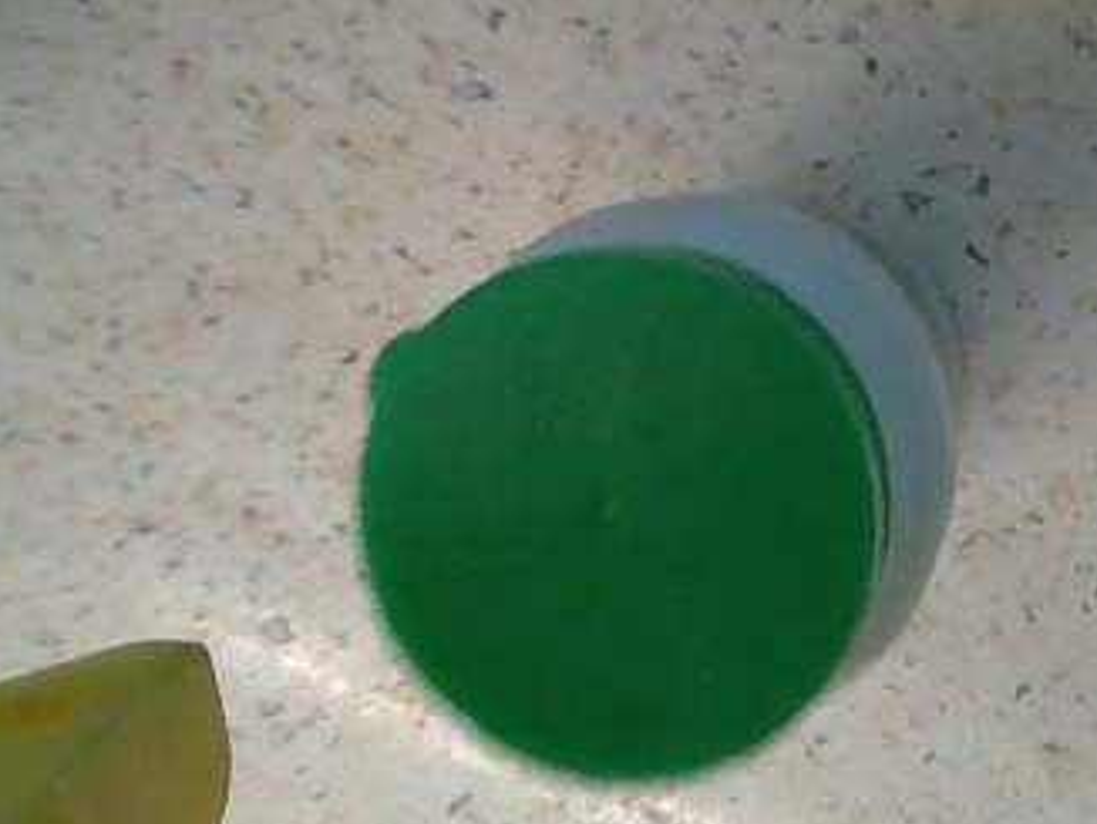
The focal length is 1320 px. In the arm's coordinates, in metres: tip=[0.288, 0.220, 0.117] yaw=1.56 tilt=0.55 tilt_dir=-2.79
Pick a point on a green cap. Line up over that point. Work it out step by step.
Green cap: pixel (624, 516)
Spot straight below the gripper: (693, 704)
Error right in the image ≈ -0.005 m
Error up in the image ≈ 0.014 m
Image right, in the arm's axes = (cos(yaw), sin(yaw)) = (cos(1.56), sin(1.56)) = (0.011, 1.000)
Image up, in the arm's axes = (-sin(yaw), cos(yaw)) = (-1.000, 0.011)
Move = error right × image right + error up × image up = -0.005 × (0.011, 1.000) + 0.014 × (-1.000, 0.011) = (-0.014, -0.005) m
Goal = tip + move = (0.288, 0.220) + (-0.014, -0.005) = (0.274, 0.215) m
Length of the move = √((-0.014)² + (-0.005)²) = 0.015 m
Lined up before moving (within 0.02 m)? 0.015 < 0.02, so yes
